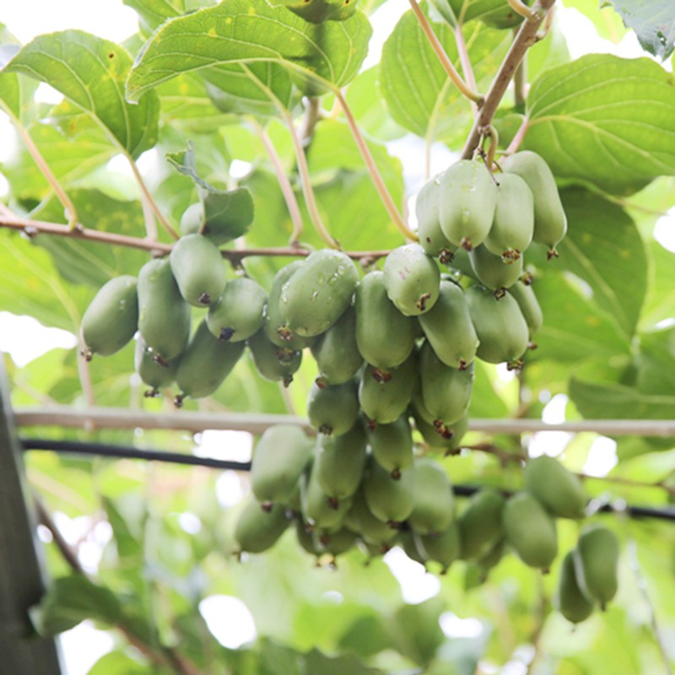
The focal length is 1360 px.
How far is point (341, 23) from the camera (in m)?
0.442
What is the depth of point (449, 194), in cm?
38.6
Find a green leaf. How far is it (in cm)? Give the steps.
Position in the image: (93, 83)
Edges: (35, 39), (155, 133)
Span in pixels = √((155 − 35)² + (133 − 39)²) = 152 px
Actual span ≈ 5.3 cm
Distance = focal length × actual span ÷ span in pixels = 1360 × 5.3 ÷ 152 = 47.4 cm
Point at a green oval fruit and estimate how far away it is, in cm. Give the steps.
Position in the image: (162, 311)
Edges: (153, 260), (170, 360)
Span in pixels = √((170 − 153)² + (360 − 260)²) = 101 px
Actual span ≈ 3.2 cm
Distance = focal length × actual span ÷ span in pixels = 1360 × 3.2 ÷ 101 = 43.1 cm
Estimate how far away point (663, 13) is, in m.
0.411
